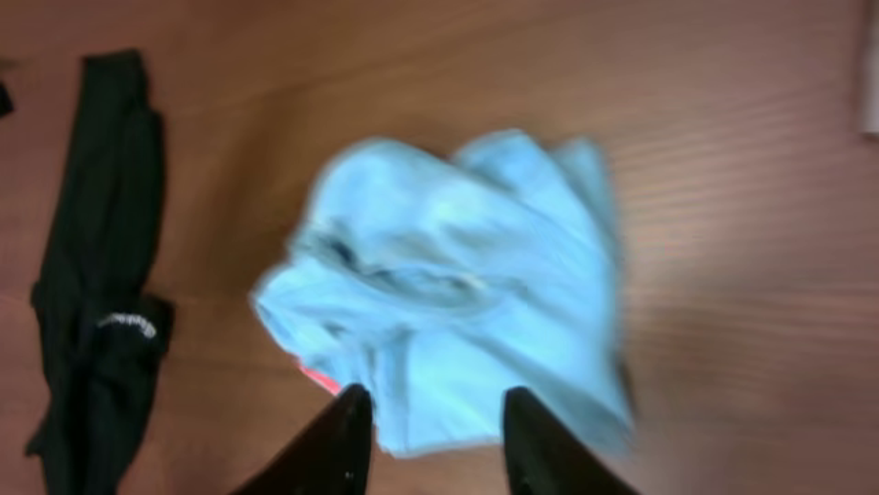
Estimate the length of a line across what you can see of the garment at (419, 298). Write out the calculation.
Physical size ≈ 27.0 cm
Edges: (256, 309), (615, 287)
Size in pixels = √((615 - 256)² + (309 - 287)²) = 360 px
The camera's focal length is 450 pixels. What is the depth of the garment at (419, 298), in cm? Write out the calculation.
Distance from the camera = focal length × physical size / size in pixels = 450 × 27.0 / 360 = 33.8 cm
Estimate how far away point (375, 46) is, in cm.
40.9
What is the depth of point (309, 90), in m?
0.441
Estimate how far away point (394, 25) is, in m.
0.401
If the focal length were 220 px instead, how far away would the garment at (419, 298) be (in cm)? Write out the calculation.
Distance from the camera = focal length × physical size / size in pixels = 220 × 27.0 / 360 = 16.5 cm
